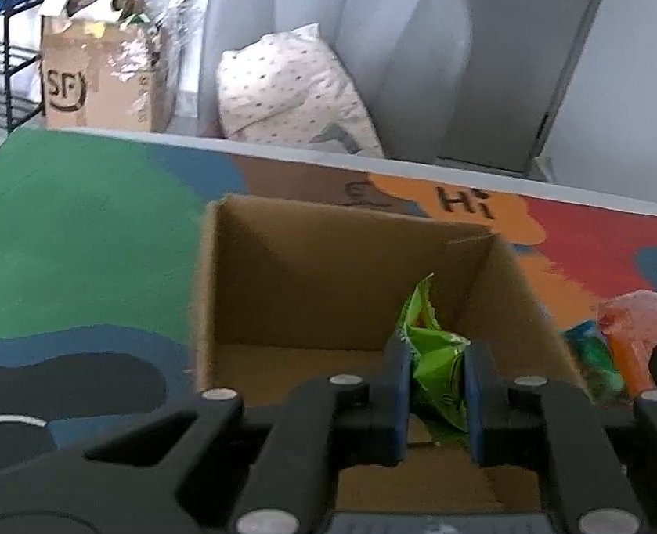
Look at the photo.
measured depth of pixel (611, 98) = 159.3 cm
open cardboard box (x, y) = (305, 272)
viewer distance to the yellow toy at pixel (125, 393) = Can't see any yellow toy
